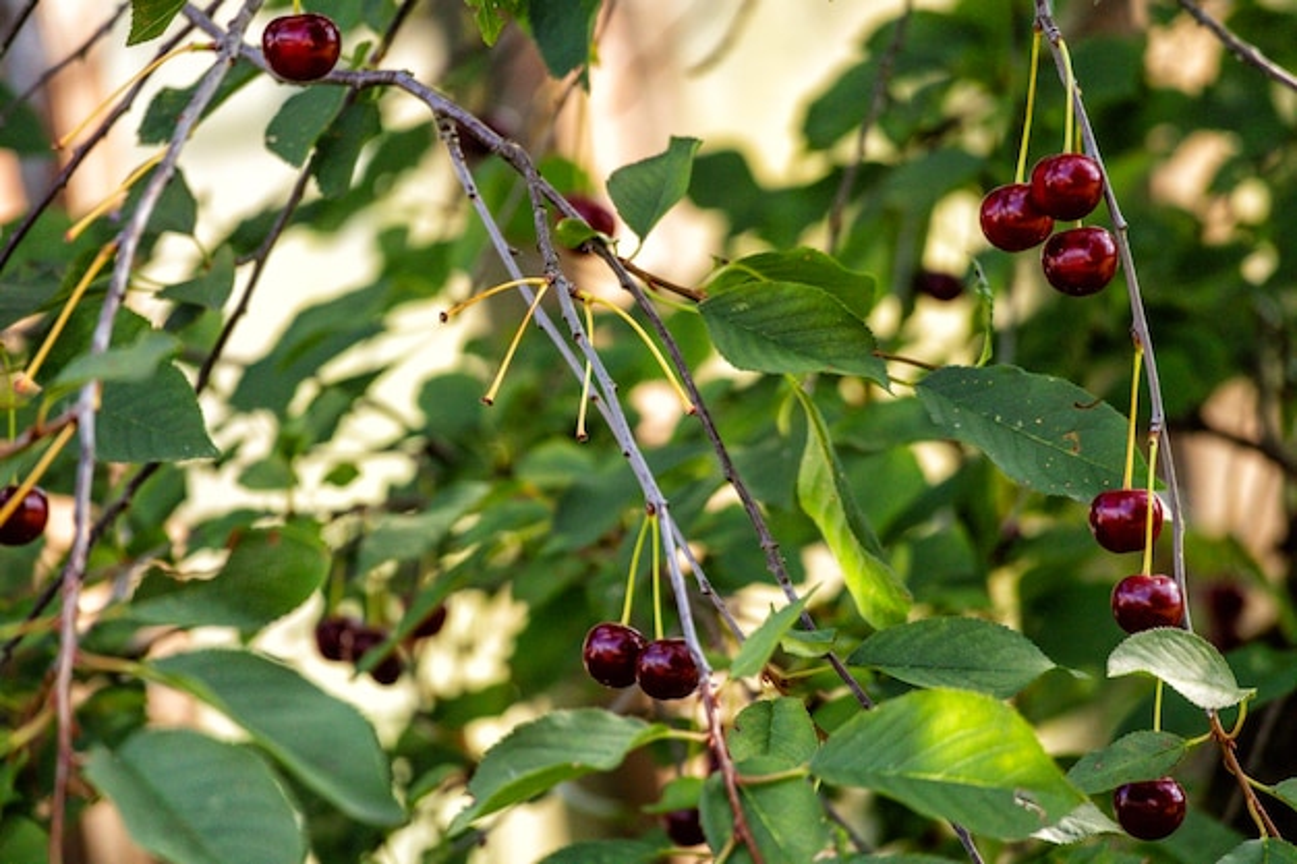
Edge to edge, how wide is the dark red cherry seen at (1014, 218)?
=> About 1.6 cm.
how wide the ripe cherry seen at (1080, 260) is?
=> About 1.7 cm.
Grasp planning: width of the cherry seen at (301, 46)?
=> About 1.8 cm.
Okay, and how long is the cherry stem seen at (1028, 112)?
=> About 3.7 cm.
